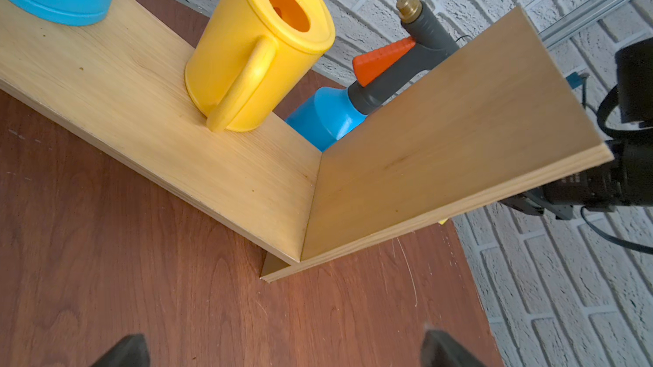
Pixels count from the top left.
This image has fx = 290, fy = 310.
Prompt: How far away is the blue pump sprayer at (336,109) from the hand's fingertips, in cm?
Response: 31.3 cm

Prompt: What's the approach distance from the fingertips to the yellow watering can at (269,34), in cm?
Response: 17.3 cm

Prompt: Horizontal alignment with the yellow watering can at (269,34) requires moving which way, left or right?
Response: Left

